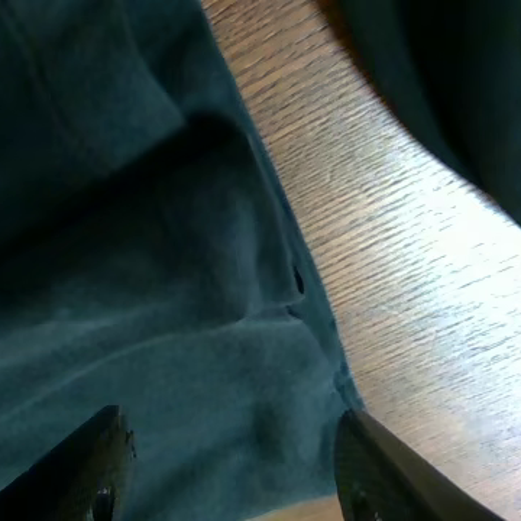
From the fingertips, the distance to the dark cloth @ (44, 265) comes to 62 mm.
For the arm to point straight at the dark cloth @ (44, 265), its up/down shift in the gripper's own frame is 20 mm up.
